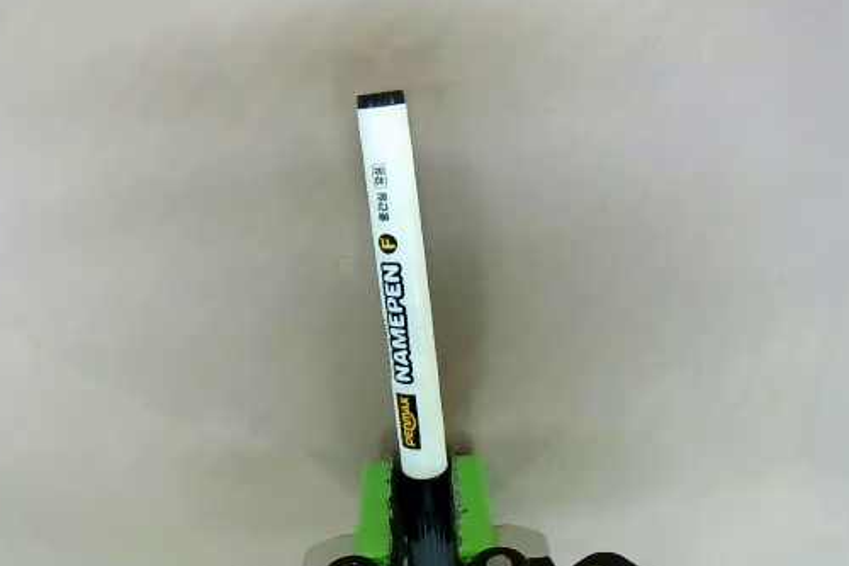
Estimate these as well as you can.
<question>What size is the marker near <382, 111> along its longest edge?</question>
<answer>83 millimetres</answer>
<question>At what distance from the camera does the marker near <382, 111> appear?</question>
<answer>115 millimetres</answer>
